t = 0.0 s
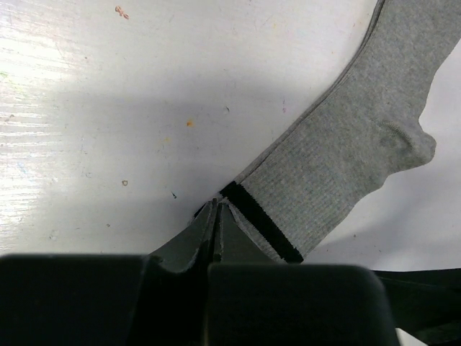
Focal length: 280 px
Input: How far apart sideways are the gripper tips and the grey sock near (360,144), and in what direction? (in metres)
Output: right: 0.094 m
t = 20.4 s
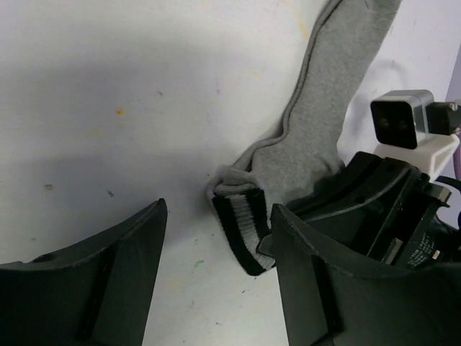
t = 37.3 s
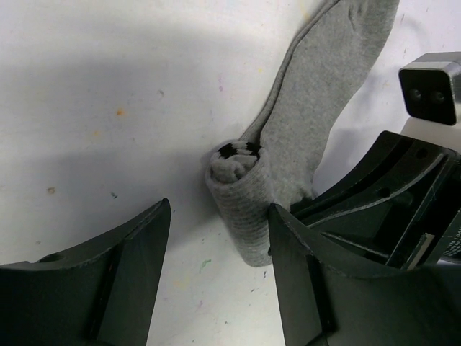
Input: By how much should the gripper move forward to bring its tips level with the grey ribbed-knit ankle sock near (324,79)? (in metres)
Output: 0.106 m
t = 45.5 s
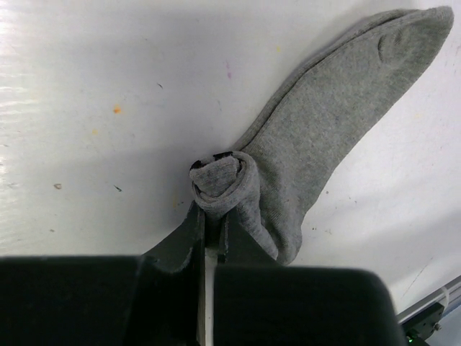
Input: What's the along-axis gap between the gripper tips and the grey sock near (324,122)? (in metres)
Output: 0.061 m
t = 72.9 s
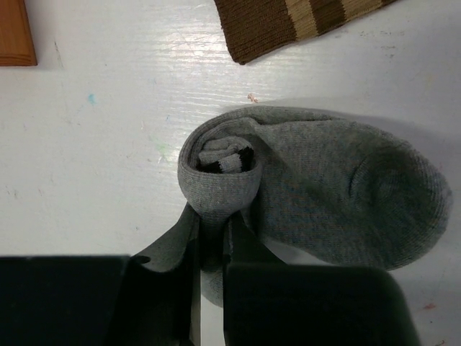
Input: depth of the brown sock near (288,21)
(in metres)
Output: 0.117 m
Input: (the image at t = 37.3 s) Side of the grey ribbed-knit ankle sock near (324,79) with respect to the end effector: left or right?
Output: right
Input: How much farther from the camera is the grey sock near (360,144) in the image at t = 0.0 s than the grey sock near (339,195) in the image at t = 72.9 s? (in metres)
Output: 0.061 m
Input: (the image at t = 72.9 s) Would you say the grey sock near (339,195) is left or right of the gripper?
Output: right
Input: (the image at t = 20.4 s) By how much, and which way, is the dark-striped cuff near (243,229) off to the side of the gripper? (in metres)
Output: right: 0.015 m
